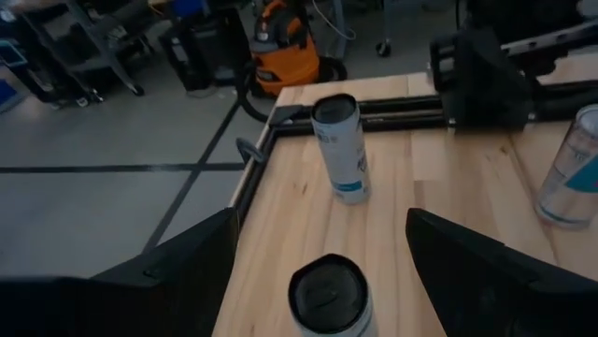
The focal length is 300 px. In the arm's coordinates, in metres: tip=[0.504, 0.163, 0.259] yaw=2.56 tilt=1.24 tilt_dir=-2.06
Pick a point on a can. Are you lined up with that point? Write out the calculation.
Can: pixel (326, 300)
Going straight down, the gripper lands: below the image
Offset right in the image ≈ -0.021 m
Offset up in the image ≈ 0.027 m
Image right, in the arm's axes = (cos(yaw), sin(yaw)) = (cos(2.56), sin(2.56)) = (-0.836, 0.549)
Image up, in the arm's axes = (-sin(yaw), cos(yaw)) = (-0.549, -0.836)
Move = offset right × image right + offset up × image up = -0.021 × (-0.836, 0.549) + 0.027 × (-0.549, -0.836) = (0.003, -0.034) m
Target = tip + move = (0.504, 0.163) + (0.003, -0.034) = (0.507, 0.129) m
Length of the move = √(0.003² + (-0.034)²) = 0.034 m
Lined up (within 0.02 m)? 0.034 ≥ 0.02, so no
